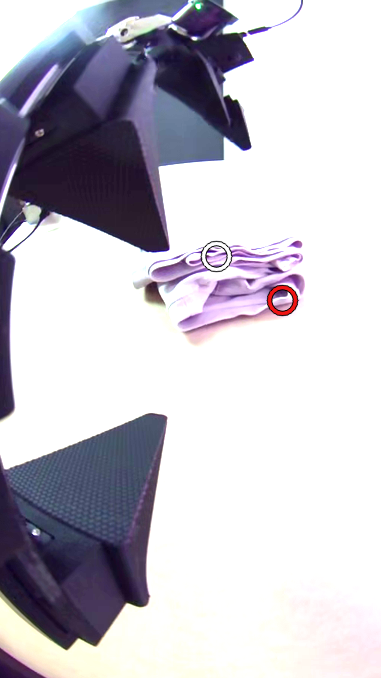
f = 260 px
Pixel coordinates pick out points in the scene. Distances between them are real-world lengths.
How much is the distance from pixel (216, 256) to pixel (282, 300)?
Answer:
83 mm
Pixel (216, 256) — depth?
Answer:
255 mm
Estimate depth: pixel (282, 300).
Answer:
256 mm
